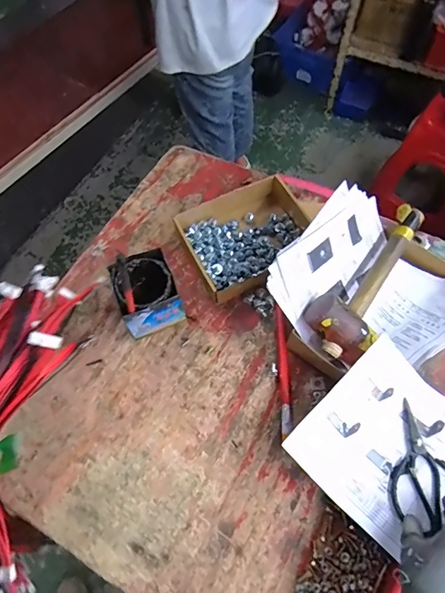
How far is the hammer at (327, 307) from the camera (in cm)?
61.6
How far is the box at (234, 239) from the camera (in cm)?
73.1
